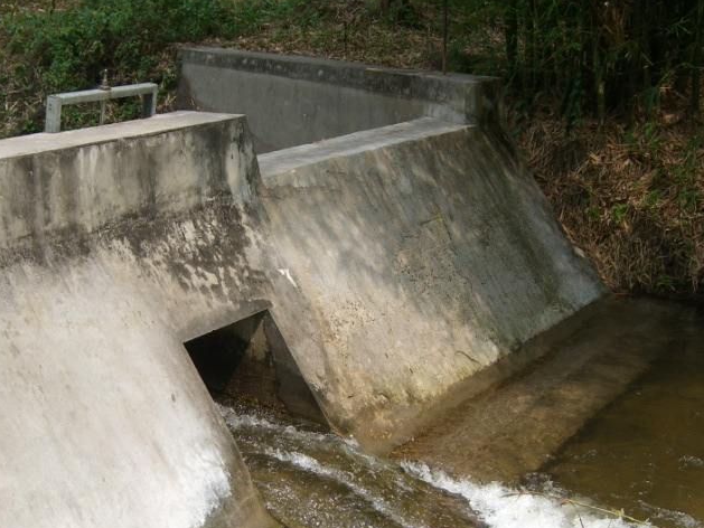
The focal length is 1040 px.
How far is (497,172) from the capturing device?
7.76 metres

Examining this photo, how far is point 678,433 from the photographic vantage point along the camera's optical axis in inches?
225

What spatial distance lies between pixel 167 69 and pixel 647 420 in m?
6.18

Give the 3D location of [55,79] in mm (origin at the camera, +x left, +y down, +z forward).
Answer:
(2926, -1817, 10239)

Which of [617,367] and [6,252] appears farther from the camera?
[617,367]

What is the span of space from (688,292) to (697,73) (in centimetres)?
161

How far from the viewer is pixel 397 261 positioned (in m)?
6.32

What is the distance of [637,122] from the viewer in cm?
818

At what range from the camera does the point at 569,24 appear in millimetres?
7901

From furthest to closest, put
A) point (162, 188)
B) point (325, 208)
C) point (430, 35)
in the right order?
point (430, 35) > point (325, 208) > point (162, 188)

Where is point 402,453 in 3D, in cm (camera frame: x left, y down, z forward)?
(-26, 98, 534)

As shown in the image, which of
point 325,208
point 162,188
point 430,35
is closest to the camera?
point 162,188

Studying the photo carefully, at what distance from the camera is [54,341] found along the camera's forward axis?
163 inches

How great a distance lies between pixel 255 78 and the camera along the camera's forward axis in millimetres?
9141

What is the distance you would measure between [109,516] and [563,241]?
16.2 feet

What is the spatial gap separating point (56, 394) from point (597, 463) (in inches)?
111

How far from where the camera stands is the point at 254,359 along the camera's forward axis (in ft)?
17.8

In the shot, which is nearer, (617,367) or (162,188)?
(162,188)

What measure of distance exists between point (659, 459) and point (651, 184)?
10.1ft

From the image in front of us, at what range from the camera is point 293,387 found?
17.4 ft

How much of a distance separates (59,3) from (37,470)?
29.7 ft

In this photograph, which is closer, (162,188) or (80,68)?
(162,188)

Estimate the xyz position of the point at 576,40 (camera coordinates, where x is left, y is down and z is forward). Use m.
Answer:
(-1.62, -1.61, 7.80)
